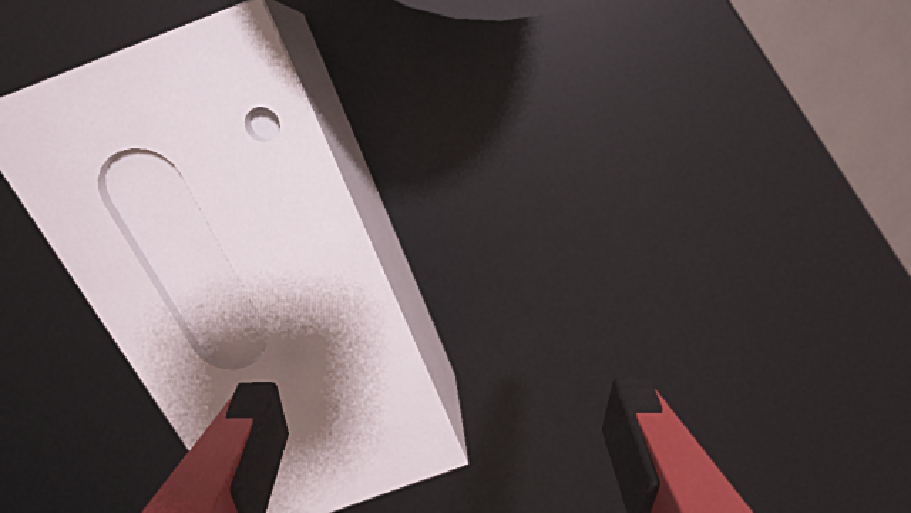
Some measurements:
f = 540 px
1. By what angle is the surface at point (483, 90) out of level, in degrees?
About 0 deg
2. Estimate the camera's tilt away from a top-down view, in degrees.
About 20 deg
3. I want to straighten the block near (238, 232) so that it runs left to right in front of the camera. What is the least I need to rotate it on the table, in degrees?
About 70 deg
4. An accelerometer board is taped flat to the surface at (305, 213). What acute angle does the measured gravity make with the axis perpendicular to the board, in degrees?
About 0 deg
